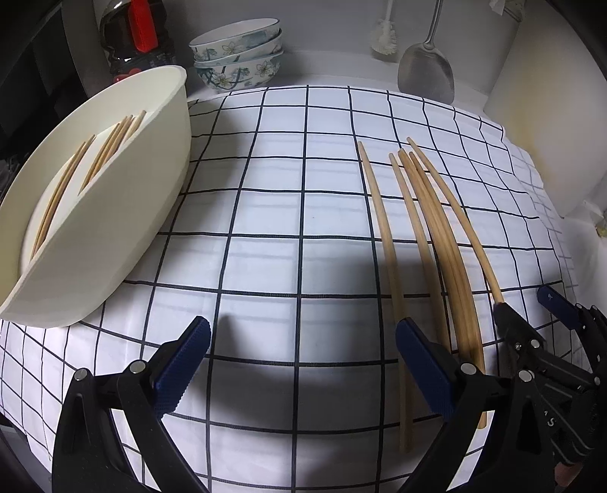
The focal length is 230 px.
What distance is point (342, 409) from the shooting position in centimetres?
10.2

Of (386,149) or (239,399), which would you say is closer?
(239,399)

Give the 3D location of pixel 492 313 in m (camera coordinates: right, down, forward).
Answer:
(0.139, 0.044, 0.125)

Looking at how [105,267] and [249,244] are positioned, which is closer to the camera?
[105,267]

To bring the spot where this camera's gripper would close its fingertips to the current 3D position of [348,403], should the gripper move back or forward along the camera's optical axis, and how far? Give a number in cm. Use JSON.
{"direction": "back", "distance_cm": 2.7}

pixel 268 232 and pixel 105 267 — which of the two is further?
pixel 268 232

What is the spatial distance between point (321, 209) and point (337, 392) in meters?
0.117

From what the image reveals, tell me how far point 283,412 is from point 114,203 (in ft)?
0.446

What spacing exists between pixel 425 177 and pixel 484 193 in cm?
7.4

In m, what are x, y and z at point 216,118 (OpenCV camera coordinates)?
(-0.092, -0.143, 0.204)

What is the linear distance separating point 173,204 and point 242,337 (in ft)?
0.350

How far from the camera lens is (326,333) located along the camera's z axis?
0.400 feet

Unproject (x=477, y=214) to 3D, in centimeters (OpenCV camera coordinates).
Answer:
(15.6, -3.5, 16.4)

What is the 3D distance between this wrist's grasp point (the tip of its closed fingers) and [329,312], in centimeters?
1.5

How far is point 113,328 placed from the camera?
112mm

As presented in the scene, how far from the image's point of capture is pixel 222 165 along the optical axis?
0.179m

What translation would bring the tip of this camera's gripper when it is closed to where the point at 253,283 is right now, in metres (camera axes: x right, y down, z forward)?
(-0.029, -0.017, 0.003)

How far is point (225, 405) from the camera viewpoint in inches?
3.93

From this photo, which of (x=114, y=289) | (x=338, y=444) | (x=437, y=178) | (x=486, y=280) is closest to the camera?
(x=338, y=444)

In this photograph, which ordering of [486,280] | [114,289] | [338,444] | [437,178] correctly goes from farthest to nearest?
1. [437,178]
2. [486,280]
3. [114,289]
4. [338,444]

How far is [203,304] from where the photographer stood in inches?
4.98

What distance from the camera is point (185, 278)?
0.436 feet

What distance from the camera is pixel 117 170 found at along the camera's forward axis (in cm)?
7.7

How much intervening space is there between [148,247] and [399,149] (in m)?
0.230

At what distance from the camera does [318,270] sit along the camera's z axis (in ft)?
0.455

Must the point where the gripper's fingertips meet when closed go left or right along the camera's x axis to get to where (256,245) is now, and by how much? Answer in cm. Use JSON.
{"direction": "left", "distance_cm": 3.0}

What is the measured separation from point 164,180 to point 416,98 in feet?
0.920
